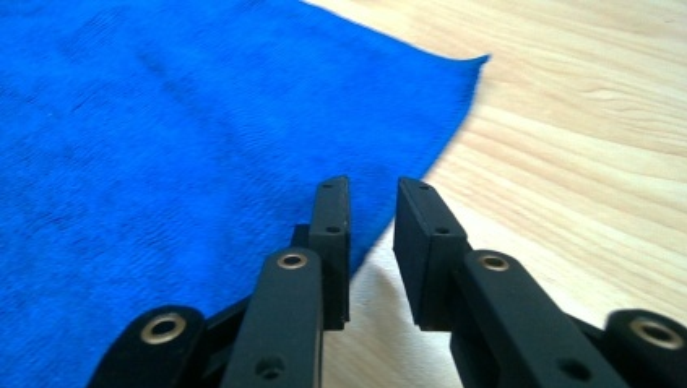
Prompt: Nearer to camera: the towel at x=478, y=57, or the surface at x=671, y=255?
Response: The surface at x=671, y=255.

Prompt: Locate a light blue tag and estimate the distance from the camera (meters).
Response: No light blue tag in view, so I can't say.

